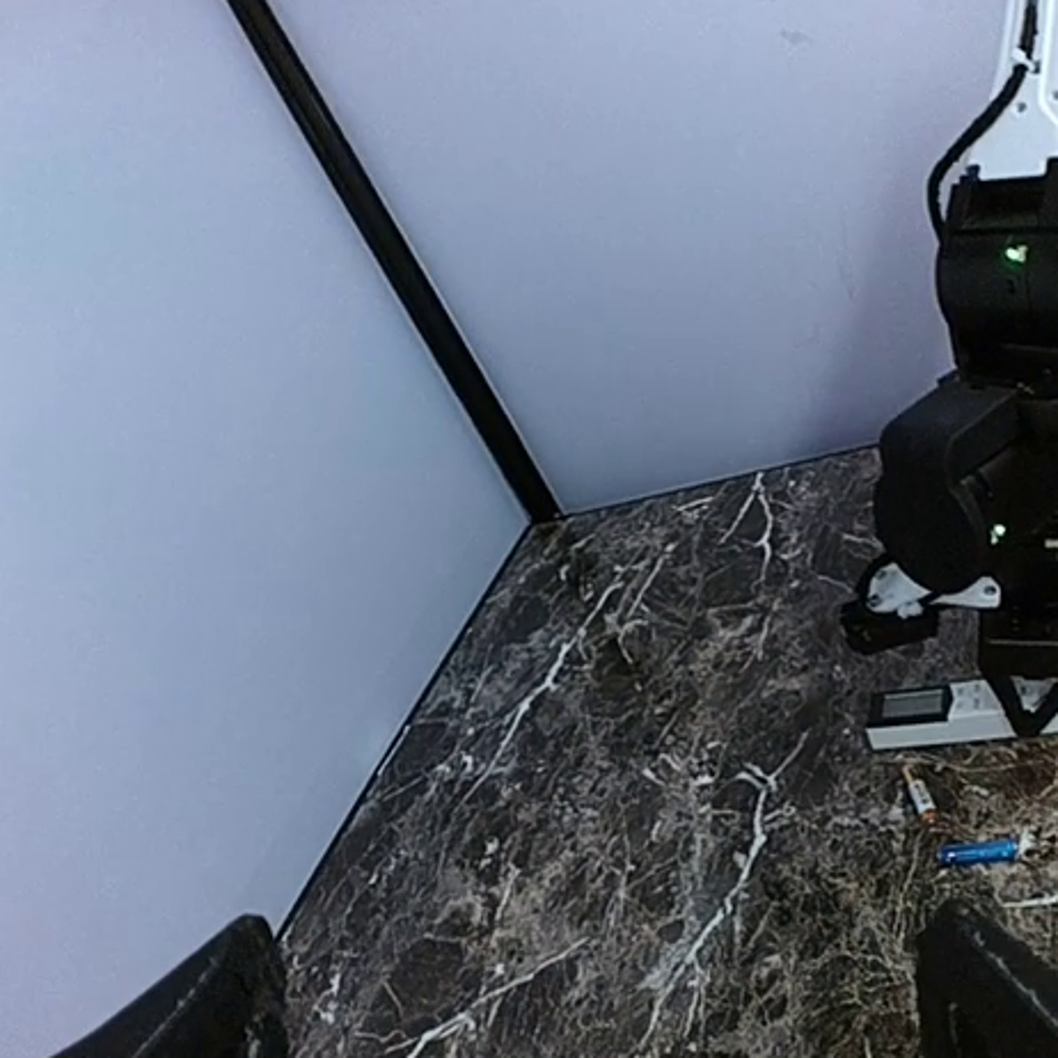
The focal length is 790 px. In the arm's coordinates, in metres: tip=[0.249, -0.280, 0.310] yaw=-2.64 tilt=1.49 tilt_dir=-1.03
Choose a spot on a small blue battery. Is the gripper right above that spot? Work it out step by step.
Small blue battery: at (995, 850)
Going straight down, the gripper lands: below the picture
Gap right in the picture: about 0.088 m
Gap up in the picture: about 0.177 m
Picture right, in the arm's axes = (cos(yaw), sin(yaw)) = (cos(-2.64), sin(-2.64)) = (-0.877, -0.481)
Picture up, in the arm's axes = (-sin(yaw), cos(yaw)) = (0.481, -0.877)
Move = gap right * picture right + gap up * picture up = 0.088 * (-0.877, -0.481) + 0.177 * (0.481, -0.877) = (0.008, -0.198) m
Target = tip + move = (0.249, -0.280) + (0.008, -0.198) = (0.257, -0.478) m
Distance to move = sqrt(0.008^2 + (-0.198)^2) = 0.198 m
Lined up (within 0.02 m)? 0.198 >= 0.02, so no
